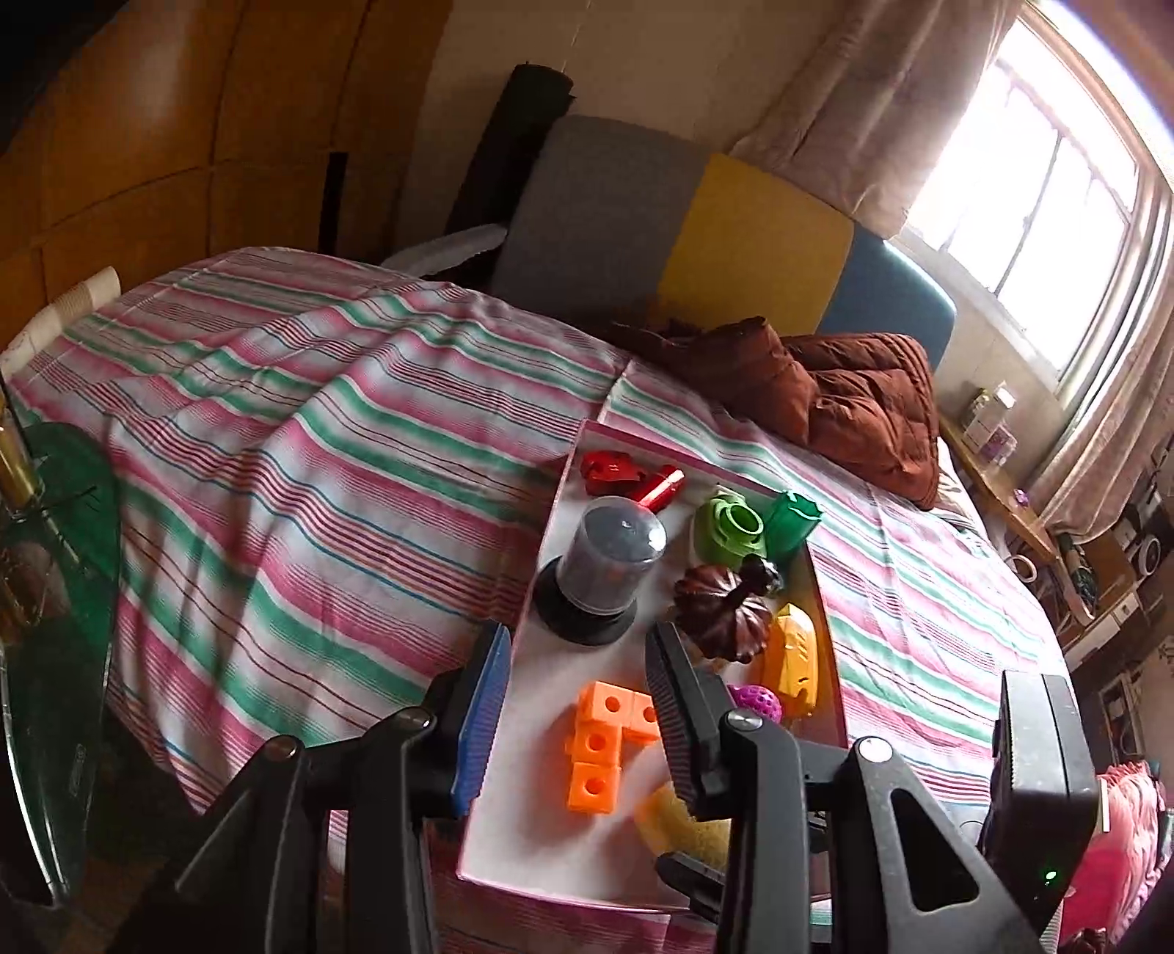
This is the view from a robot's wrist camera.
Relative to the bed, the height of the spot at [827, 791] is 5.8 inches.
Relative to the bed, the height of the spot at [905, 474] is 1.4 inches.
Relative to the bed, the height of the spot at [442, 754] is 4.9 inches.
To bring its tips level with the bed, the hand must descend 3.8 inches.
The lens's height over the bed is 8.2 inches.
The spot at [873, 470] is 0.8 inches above the bed.
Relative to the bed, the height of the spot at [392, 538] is 0.0 inches.
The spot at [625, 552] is 2.6 inches above the bed.
